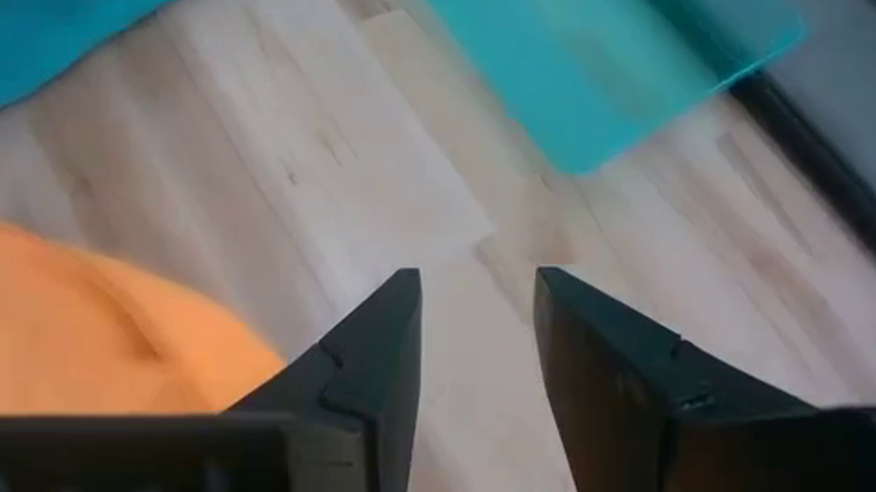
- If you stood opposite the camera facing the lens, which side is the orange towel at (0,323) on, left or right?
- right
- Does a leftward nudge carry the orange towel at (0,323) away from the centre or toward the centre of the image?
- away from the centre
